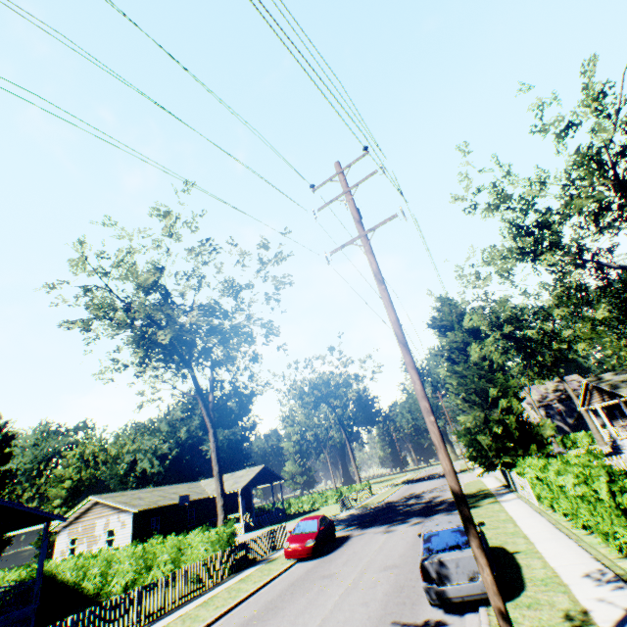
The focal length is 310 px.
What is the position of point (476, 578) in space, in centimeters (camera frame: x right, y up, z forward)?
(398, -646, 764)

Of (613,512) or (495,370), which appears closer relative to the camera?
(613,512)

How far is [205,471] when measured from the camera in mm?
54719

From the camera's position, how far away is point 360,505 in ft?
116

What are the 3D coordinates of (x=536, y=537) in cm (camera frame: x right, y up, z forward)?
(814, -818, 1145)

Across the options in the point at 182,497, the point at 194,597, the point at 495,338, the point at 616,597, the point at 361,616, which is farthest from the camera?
the point at 495,338

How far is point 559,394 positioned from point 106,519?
72.5 meters

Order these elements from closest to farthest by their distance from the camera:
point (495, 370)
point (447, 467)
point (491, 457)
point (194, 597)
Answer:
point (447, 467), point (194, 597), point (491, 457), point (495, 370)

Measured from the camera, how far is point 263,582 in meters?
13.8

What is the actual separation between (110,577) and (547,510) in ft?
80.2

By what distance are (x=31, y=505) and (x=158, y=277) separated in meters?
82.4

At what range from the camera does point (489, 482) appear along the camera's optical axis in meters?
29.1

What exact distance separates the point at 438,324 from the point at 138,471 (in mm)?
53529

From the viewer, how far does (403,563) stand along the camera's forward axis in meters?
12.3

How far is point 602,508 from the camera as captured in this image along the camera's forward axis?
912cm

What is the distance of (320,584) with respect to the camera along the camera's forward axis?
1213cm

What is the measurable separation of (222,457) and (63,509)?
40.8 m

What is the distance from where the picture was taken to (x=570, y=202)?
2220 cm

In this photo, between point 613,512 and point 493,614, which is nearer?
point 493,614

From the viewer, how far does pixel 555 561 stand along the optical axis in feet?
29.6

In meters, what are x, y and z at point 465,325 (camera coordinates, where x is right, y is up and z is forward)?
(13.63, -1.10, 28.05)

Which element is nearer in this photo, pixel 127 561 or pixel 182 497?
pixel 127 561

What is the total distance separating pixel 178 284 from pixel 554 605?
22.2 meters
